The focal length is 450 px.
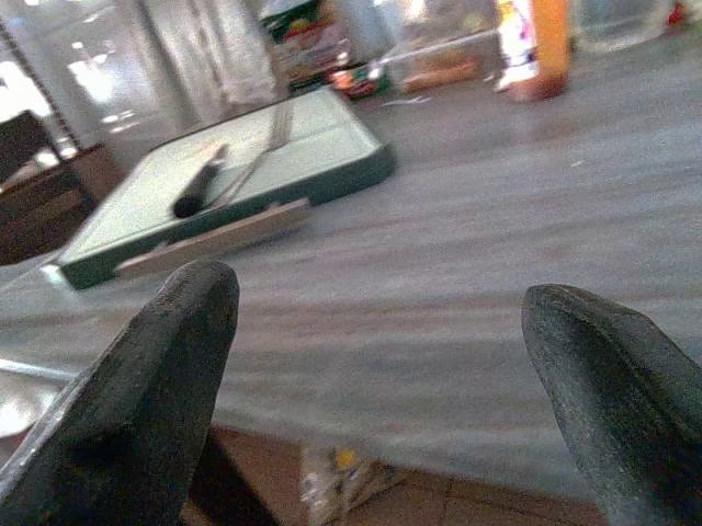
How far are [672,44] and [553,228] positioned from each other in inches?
12.97

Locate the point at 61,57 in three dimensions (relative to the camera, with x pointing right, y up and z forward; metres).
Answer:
(-0.697, 0.484, 1.052)

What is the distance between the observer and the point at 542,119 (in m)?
0.353

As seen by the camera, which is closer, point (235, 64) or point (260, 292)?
point (260, 292)

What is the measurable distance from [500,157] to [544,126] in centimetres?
5.7

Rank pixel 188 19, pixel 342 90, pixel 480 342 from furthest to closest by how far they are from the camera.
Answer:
pixel 188 19 > pixel 342 90 > pixel 480 342

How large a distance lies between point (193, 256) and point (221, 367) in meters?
0.245

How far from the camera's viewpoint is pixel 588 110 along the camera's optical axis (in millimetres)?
343

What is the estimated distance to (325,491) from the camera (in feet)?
2.823

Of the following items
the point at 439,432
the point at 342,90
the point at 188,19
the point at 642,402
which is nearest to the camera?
the point at 642,402

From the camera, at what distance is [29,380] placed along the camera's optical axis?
0.277 metres

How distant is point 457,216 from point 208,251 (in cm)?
17.5

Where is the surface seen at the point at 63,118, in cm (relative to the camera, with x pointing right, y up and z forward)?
(-75.2, 36.5, 113.7)

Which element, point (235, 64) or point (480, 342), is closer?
point (480, 342)

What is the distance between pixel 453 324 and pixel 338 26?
0.625 meters

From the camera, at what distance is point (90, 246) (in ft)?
1.179

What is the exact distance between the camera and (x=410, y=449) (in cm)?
15.4

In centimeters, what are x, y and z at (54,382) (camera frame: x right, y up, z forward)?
(-18.0, -7.3, 26.4)

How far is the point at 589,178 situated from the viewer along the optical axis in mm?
257

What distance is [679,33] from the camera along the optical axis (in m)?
0.436

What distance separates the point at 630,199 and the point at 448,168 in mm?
130

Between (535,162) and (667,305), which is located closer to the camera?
(667,305)

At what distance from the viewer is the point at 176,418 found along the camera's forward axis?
2.76 inches
